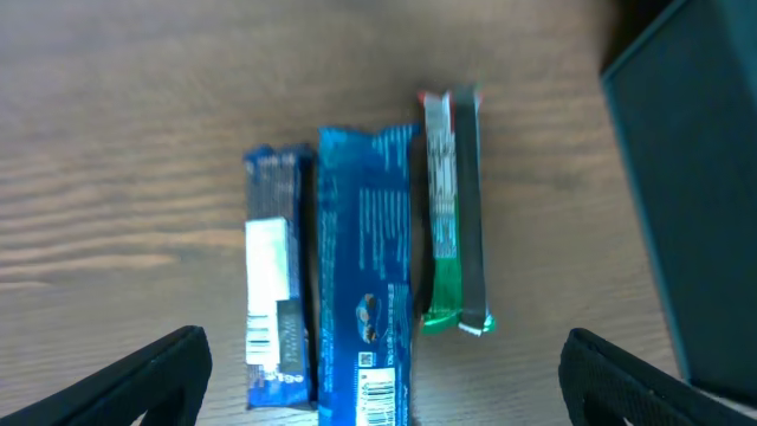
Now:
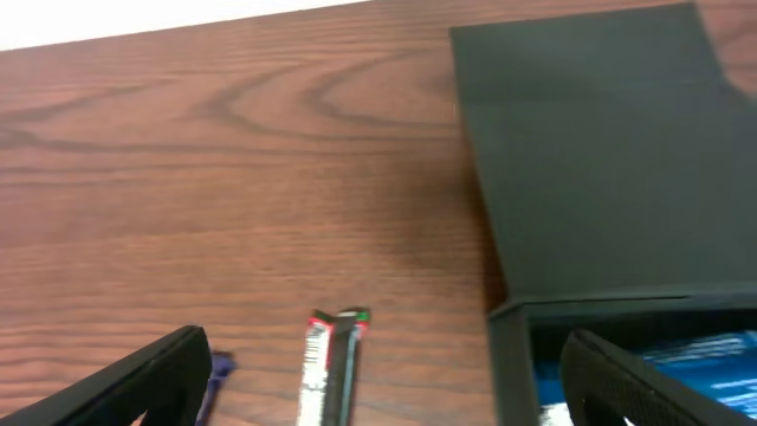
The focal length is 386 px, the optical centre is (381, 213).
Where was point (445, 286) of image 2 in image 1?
[553, 54]
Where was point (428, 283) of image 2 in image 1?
[535, 53]
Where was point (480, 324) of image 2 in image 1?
[596, 84]
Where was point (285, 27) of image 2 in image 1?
out of view
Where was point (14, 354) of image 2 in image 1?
[58, 182]
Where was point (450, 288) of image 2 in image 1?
[558, 55]
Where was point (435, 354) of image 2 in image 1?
[555, 120]
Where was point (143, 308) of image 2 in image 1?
[208, 114]
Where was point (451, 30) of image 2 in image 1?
out of view
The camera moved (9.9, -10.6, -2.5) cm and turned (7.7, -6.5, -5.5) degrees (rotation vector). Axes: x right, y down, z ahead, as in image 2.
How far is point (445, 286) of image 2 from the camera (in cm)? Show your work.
Same point in image 1: (553, 54)
Lens distortion: small
With the camera's turn undone = (553, 54) rotated by (-7.7, 6.5, 5.5) degrees = (612, 123)
Parallax in x = 612 - 445 = 167 px
Pixels from centre = 612 - 381 = 231 px
Depth = (focal length · move right - pixels from centre · move ahead) / parallax = (386 · 9.9 - 231 · (-2.5)) / 167 = (3821.4 - (-577.5)) / 167 = 4398.9 / 167 = 26.3 cm
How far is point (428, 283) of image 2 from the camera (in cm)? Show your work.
Same point in image 1: (535, 53)
Lens distortion: small
With the camera's turn undone = (535, 53) rotated by (-7.7, 6.5, 5.5) degrees = (593, 121)
Parallax in x = 593 - 428 = 165 px
Pixels from centre = 593 - 381 = 212 px
Depth = (focal length · move right - pixels from centre · move ahead) / parallax = (386 · 9.9 - 212 · (-2.5)) / 165 = (3821.4 - (-530)) / 165 = 4351.4 / 165 = 26.4 cm
